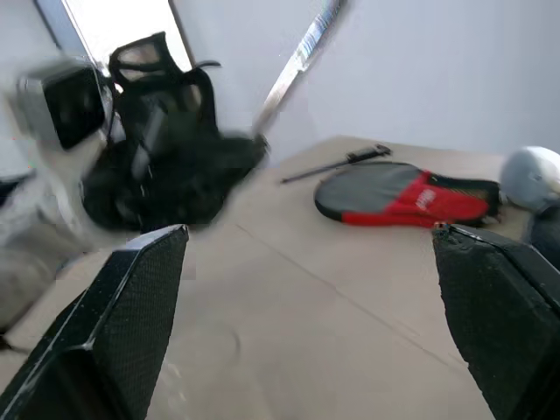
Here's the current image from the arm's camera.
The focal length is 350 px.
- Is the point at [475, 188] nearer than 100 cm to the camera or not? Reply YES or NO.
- YES.
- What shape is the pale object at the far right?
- Rounded, like a ball
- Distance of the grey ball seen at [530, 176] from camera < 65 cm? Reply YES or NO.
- YES.
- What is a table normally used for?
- It gives a flat surface for placing things on.
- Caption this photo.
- A gripper's view of a beige tabletop with assorted items near a pale wall.
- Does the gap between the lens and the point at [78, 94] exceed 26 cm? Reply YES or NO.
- NO.
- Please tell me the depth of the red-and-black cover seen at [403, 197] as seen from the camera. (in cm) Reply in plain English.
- Roughly 48.5 cm.
